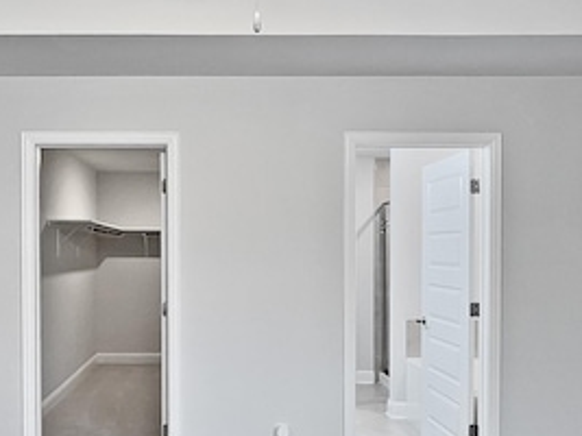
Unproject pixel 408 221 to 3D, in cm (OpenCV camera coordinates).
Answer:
(92, 5, 639)

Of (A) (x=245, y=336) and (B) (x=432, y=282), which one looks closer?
(A) (x=245, y=336)

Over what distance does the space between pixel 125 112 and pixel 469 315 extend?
2245 mm

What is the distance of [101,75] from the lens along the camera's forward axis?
158 inches

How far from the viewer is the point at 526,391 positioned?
4.31 m

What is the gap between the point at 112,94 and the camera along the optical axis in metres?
4.06

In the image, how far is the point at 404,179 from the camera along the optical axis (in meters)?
6.42

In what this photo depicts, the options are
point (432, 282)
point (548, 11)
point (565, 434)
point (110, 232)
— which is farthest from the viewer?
point (110, 232)

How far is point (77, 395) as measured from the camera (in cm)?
701

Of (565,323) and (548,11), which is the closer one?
(548,11)

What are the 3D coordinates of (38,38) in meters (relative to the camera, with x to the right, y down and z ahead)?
(-1.14, -0.80, 3.32)

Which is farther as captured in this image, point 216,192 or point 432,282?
point 432,282

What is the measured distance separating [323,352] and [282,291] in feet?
1.34

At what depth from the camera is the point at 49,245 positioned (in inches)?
265

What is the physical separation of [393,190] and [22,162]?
3.40 meters

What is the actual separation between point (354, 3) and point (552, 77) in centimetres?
148

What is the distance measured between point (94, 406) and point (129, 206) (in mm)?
3095

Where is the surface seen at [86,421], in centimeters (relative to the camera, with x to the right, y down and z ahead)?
(-168, 167, 579)

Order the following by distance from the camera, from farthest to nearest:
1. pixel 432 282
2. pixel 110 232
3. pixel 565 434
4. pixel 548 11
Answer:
pixel 110 232, pixel 432 282, pixel 565 434, pixel 548 11

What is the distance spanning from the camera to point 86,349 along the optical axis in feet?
27.9

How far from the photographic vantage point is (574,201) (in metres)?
4.42

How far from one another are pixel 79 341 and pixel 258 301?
4689 mm

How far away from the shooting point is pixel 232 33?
3.43 meters
